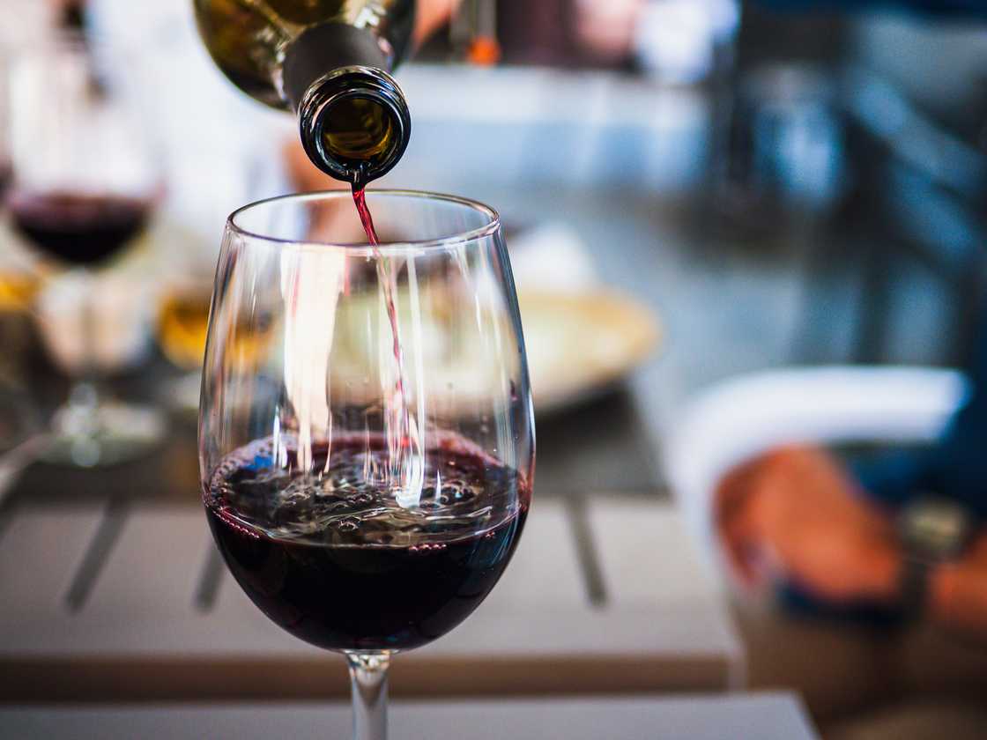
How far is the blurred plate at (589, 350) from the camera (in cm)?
113.8
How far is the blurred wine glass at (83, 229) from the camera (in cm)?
96.4
